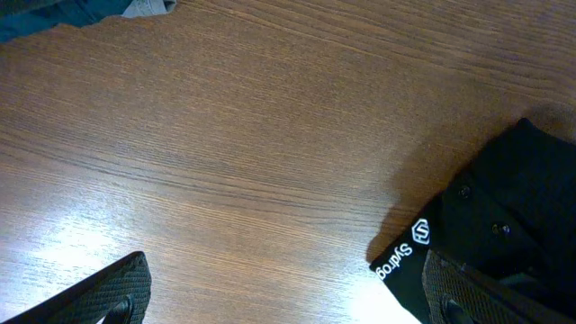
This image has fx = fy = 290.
[request] Estimate the straight-line distance from the gripper tips to the cloth located at 499,220.
[reply] 22.7 centimeters.
